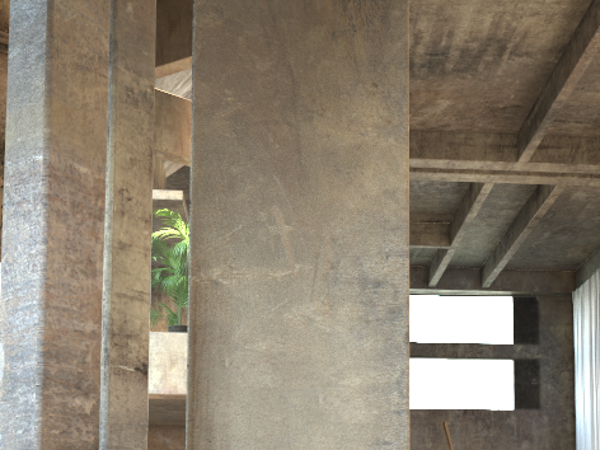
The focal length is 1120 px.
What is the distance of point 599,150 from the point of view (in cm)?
2116

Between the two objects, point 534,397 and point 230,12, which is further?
point 534,397

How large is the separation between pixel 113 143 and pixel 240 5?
138 centimetres

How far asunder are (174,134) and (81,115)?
23.8 ft

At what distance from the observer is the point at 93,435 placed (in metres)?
4.81

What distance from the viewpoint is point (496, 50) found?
18.1m

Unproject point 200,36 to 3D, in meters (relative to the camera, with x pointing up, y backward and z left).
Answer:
(0.92, -6.00, 0.49)

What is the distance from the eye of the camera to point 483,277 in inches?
1160

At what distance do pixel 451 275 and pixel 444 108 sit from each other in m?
10.3

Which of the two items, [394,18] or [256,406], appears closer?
[256,406]

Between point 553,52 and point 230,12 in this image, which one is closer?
point 230,12

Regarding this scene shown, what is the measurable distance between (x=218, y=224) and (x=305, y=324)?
66 cm

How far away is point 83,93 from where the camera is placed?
5.19 meters

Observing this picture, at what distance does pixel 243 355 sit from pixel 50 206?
1.19 metres

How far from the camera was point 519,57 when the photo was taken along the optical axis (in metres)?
18.3

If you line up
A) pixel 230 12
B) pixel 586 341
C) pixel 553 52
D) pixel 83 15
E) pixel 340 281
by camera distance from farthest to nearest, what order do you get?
pixel 586 341, pixel 553 52, pixel 230 12, pixel 340 281, pixel 83 15

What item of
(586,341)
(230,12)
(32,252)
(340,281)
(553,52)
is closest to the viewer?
(32,252)

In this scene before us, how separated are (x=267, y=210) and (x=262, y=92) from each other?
0.61m

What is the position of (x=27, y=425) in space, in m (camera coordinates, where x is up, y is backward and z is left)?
(-0.83, -4.66, 1.13)

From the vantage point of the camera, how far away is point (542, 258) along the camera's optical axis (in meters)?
28.9

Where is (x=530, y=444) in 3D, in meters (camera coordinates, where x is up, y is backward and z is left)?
(-5.70, -28.89, -6.11)

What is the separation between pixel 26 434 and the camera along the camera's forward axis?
4661 mm

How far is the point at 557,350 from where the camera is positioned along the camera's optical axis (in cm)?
2967
